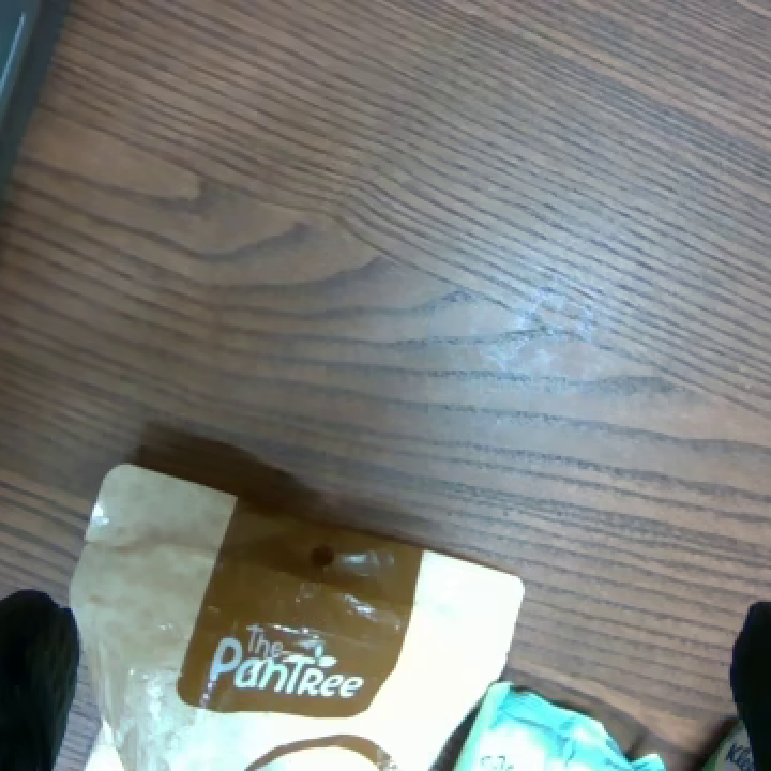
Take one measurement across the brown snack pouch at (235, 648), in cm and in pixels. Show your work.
Physical size ≈ 14.3 cm
Edge pixels: (71, 601), (466, 714)
Size in pixels = √((466 − 71)² + (714 − 601)²) = 411 px
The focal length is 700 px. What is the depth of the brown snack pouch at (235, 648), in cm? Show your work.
Distance = focal length × physical size ÷ size in pixels = 700 × 14.3 ÷ 411 = 24.4 cm
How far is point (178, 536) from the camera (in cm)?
22.9
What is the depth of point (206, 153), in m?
0.242
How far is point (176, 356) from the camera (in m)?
0.248
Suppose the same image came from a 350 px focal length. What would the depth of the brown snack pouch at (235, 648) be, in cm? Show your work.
Distance = focal length × physical size ÷ size in pixels = 350 × 14.3 ÷ 411 = 12.2 cm
